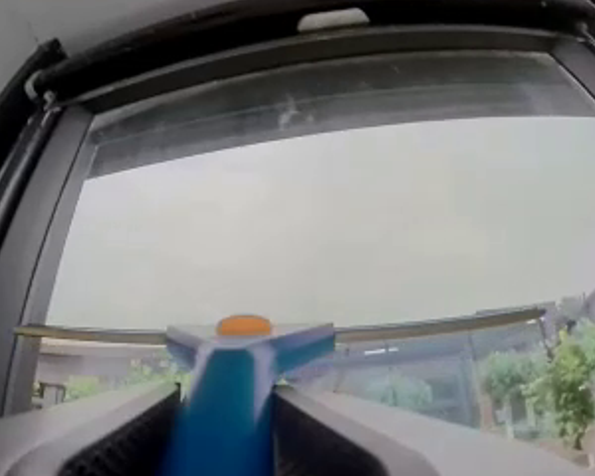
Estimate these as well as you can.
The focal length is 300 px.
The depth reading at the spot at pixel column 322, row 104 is 363 mm.
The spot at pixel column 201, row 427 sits 72 mm from the camera.
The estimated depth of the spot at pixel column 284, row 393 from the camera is 86 mm.
